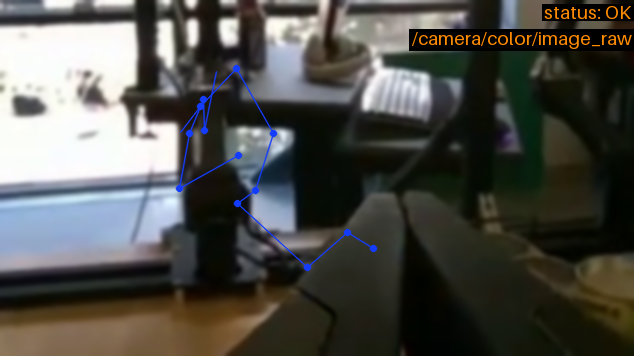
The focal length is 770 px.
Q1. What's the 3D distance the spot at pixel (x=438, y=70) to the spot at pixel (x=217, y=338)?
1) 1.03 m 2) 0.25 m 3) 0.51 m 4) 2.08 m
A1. 4)

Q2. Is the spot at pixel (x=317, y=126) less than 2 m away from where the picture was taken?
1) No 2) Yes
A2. 2)

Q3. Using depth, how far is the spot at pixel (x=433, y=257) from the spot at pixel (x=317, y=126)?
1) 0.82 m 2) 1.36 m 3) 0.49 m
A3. 2)

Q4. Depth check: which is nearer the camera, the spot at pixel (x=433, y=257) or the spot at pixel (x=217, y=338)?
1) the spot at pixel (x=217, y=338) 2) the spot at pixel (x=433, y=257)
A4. 2)

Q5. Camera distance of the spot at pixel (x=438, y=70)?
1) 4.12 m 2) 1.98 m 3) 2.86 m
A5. 3)

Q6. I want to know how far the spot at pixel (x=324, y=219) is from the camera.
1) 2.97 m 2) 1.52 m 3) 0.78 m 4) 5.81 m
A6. 2)

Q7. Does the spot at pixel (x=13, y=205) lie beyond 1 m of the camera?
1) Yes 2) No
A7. 1)

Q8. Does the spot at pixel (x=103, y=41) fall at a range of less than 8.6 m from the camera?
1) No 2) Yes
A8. 2)

